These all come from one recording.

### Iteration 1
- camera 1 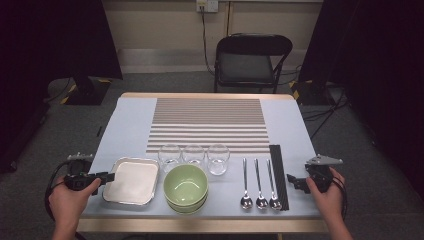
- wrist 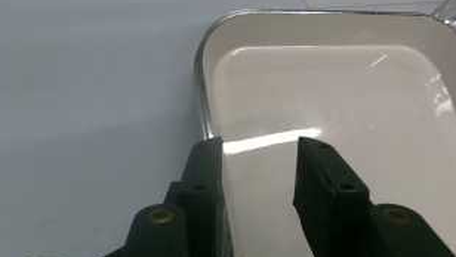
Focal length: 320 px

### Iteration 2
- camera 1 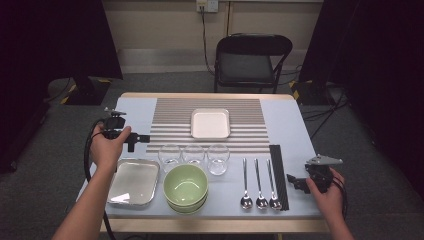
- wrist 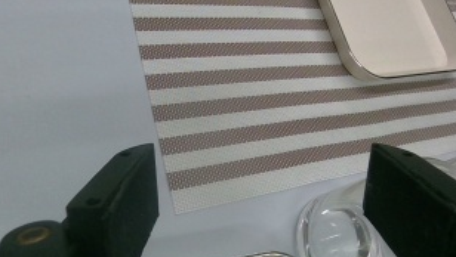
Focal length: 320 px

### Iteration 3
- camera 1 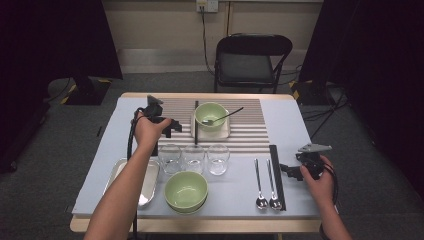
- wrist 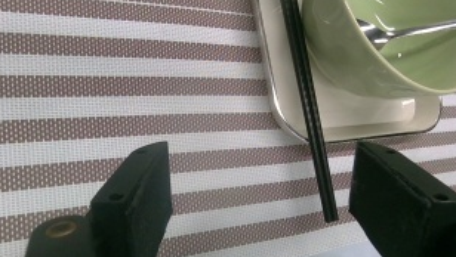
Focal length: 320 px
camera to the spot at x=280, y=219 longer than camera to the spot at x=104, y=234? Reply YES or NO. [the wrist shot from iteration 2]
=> YES.
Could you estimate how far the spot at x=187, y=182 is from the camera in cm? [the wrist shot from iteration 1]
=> 7.7
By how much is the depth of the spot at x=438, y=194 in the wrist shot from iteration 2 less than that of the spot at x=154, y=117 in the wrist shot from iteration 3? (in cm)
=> 11.0
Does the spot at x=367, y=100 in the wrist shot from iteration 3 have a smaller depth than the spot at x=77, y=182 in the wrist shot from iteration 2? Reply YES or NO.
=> NO.
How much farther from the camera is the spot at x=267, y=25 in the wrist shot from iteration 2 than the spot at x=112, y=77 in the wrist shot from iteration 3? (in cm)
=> 8.8
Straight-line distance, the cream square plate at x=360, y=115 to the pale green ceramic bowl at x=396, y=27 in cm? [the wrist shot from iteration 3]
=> 7.1
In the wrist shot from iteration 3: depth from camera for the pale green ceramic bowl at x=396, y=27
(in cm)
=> 23.9
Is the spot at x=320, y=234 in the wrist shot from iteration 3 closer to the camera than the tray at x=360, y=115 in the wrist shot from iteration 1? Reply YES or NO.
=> NO.
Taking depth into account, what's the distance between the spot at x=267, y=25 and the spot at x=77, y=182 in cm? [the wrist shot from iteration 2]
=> 18.5
